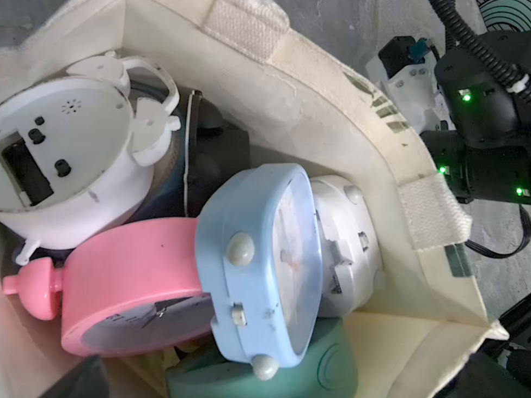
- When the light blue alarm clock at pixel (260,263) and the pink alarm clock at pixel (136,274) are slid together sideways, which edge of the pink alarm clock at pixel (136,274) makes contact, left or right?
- Right.
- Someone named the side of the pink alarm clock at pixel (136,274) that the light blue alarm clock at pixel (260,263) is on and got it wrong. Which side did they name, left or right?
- Left.
